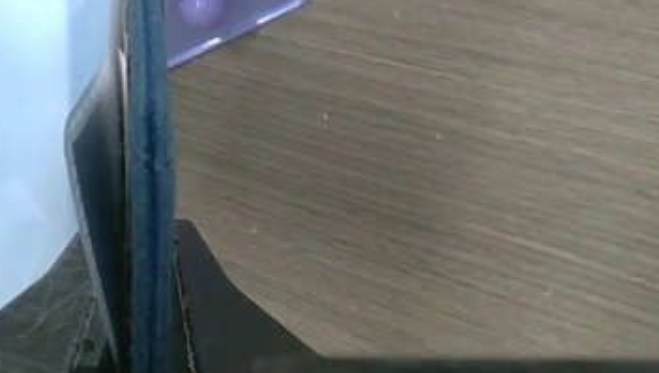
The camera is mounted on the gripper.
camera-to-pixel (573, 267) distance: 29.1 cm
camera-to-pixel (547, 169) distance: 30.2 cm
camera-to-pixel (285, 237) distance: 31.9 cm
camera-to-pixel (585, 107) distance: 30.5 cm
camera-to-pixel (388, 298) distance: 30.3 cm
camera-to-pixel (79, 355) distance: 8.0 cm
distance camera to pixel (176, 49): 34.2 cm
